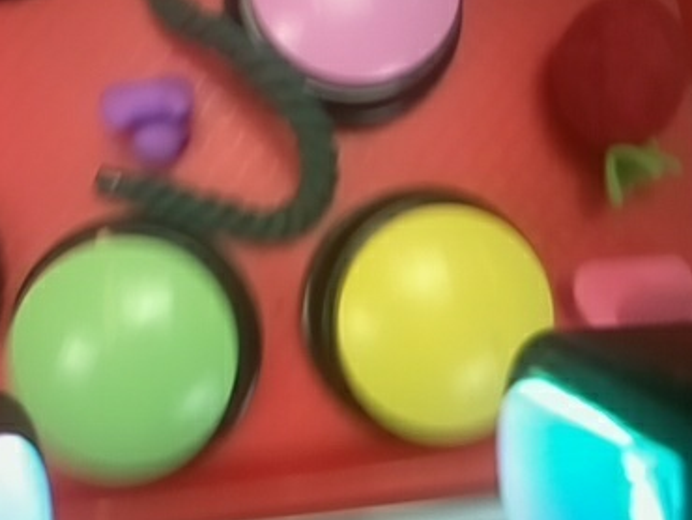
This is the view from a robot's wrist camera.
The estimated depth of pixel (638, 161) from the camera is 0.22 m.
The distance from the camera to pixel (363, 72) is 0.20 m.
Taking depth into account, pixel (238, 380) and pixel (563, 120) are 0.16 m apart.
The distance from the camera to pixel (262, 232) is 0.22 m.
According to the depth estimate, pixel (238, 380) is 0.20 m from the camera.
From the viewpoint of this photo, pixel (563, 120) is 0.24 m away.
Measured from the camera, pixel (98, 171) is 0.21 m away.
